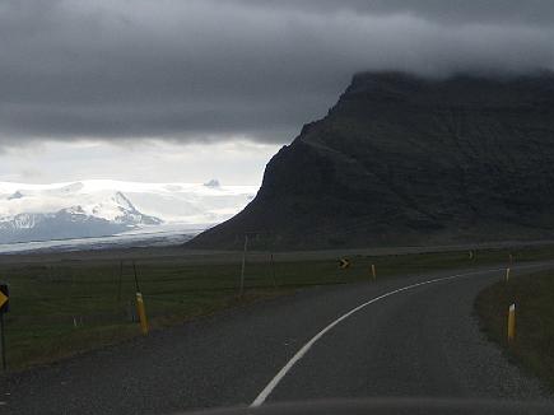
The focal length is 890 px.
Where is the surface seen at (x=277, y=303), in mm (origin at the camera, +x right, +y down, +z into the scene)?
(-89, 4107, 38628)

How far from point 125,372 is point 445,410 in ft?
21.9

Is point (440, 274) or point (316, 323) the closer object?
point (316, 323)

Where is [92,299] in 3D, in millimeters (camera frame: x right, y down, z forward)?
(-13912, 7028, 66078)

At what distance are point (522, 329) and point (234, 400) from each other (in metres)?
15.1

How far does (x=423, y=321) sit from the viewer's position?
2803cm

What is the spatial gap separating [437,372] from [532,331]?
33.5ft

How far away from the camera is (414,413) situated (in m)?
12.2

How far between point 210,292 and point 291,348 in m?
46.8

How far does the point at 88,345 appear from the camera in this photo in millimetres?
22126

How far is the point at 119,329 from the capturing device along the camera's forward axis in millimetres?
26615

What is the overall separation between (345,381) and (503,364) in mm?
4065

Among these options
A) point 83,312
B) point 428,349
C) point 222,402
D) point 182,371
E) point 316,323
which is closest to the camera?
point 222,402

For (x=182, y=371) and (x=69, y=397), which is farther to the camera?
(x=182, y=371)

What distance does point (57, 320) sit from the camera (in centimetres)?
4545

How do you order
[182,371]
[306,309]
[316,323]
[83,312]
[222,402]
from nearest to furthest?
[222,402] < [182,371] < [316,323] < [306,309] < [83,312]

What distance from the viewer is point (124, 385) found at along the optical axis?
49.4 feet

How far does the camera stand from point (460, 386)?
14.9 m

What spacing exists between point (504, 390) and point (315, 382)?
9.51 ft

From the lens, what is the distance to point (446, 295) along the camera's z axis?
41.2 m

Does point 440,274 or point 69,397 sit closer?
point 69,397

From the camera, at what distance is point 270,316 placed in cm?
3094

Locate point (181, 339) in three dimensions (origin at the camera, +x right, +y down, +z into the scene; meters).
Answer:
(-2.53, 3.47, 23.38)
